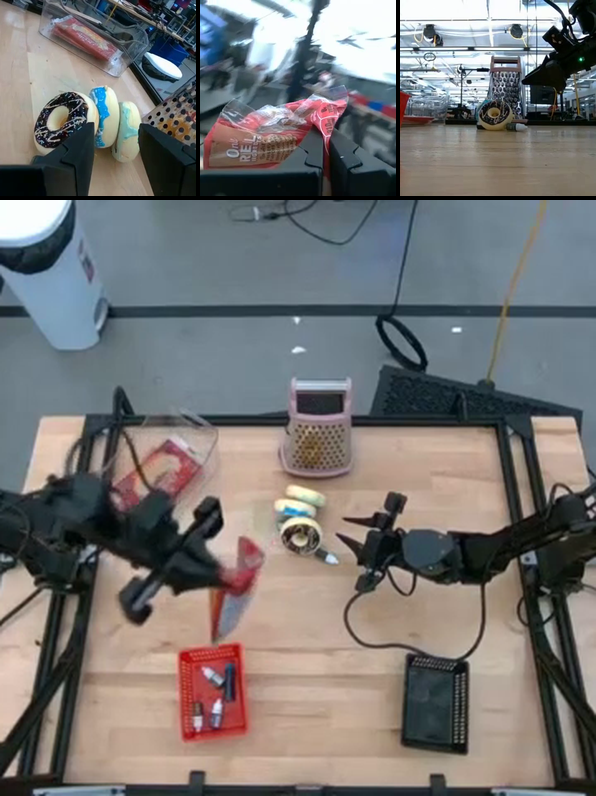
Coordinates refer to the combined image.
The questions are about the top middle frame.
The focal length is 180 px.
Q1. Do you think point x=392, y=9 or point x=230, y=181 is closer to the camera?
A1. point x=230, y=181

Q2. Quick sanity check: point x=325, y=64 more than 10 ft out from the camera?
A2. yes

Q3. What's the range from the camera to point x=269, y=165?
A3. approximately 0.4 ft

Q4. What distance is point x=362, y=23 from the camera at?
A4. approximately 12.5 ft

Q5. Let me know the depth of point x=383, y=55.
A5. approximately 12.2 ft

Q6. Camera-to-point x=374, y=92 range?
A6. approximately 11.7 ft

